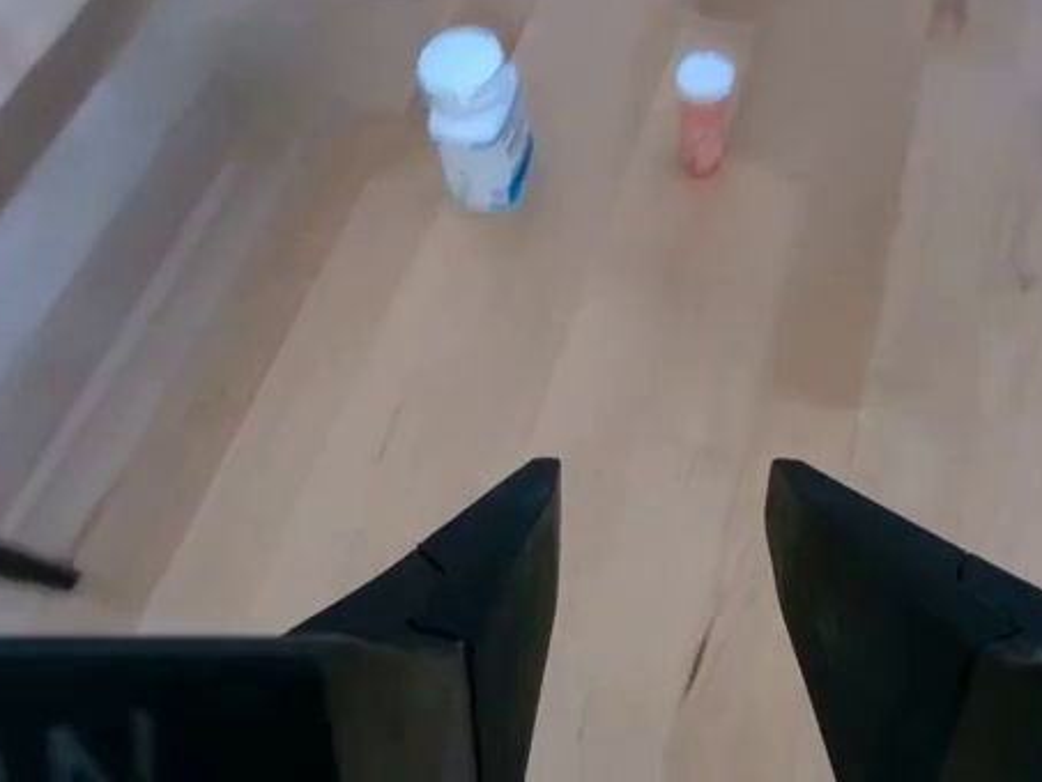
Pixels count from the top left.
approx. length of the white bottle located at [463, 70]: 9.1 cm.
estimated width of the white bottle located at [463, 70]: 4.6 cm.
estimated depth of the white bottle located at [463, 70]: 33.4 cm.
